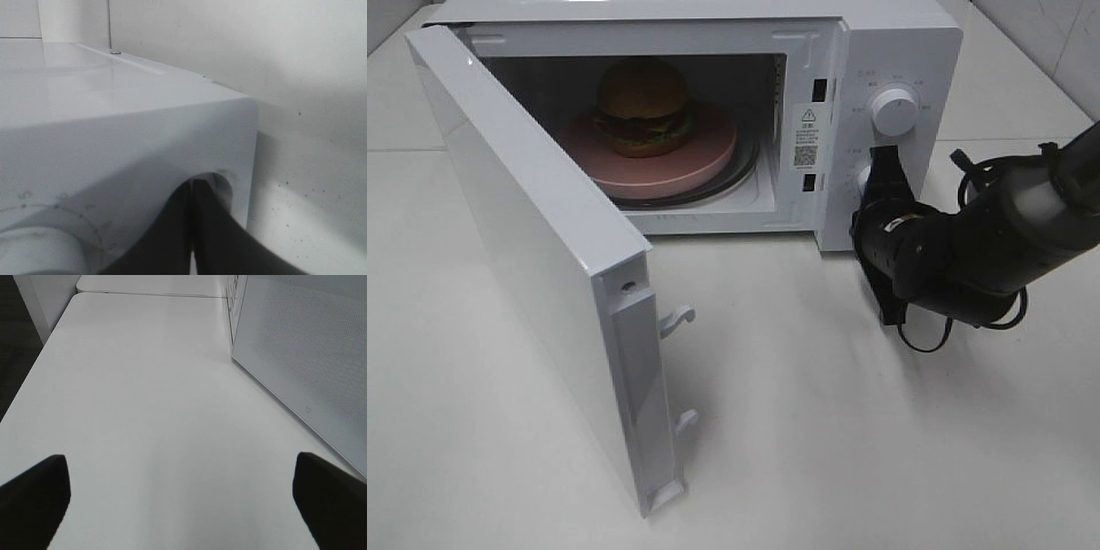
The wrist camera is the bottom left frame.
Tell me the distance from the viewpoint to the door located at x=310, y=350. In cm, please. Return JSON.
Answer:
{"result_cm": 31.7}
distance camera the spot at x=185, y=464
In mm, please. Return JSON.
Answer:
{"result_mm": 325}
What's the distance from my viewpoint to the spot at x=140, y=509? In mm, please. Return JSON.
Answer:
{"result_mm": 292}
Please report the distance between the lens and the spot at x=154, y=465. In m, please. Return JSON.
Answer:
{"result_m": 0.322}
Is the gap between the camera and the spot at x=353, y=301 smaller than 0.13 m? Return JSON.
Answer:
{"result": false}
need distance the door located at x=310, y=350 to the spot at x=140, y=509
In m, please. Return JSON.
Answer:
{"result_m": 0.206}
